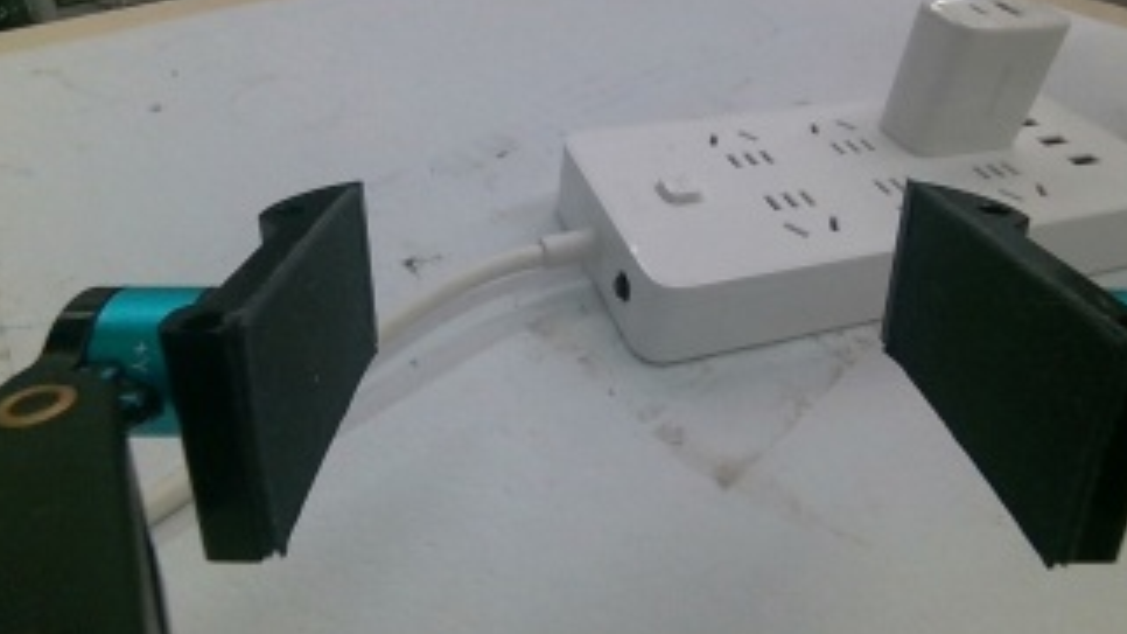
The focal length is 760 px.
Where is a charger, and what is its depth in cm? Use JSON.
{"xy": [971, 68], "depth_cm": 25.2}
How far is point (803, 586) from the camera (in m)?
0.17
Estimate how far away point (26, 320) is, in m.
0.22
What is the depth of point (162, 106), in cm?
32.2
